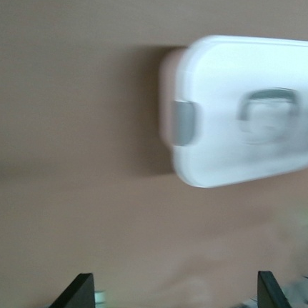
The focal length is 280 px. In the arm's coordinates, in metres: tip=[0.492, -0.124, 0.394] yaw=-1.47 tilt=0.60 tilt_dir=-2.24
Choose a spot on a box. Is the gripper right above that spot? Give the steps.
Box: at (257, 105)
Where the gripper would land: (87, 113)
Gap right in the picture: about 0.258 m
Gap up in the picture: about 0.011 m
Picture right, in the arm's axes = (cos(yaw), sin(yaw)) = (cos(-1.47), sin(-1.47)) = (0.101, -0.995)
Picture up, in the arm's axes = (-sin(yaw), cos(yaw)) = (0.995, 0.101)
Move = gap right * picture right + gap up * picture up = 0.258 * (0.101, -0.995) + 0.011 * (0.995, 0.101) = (0.037, -0.256) m
Goal = tip + move = (0.492, -0.124) + (0.037, -0.256) = (0.529, -0.380) m
Distance to move = sqrt(0.037^2 + (-0.256)^2) = 0.259 m
Lined up (within 0.02 m)? 0.259 >= 0.02, so no
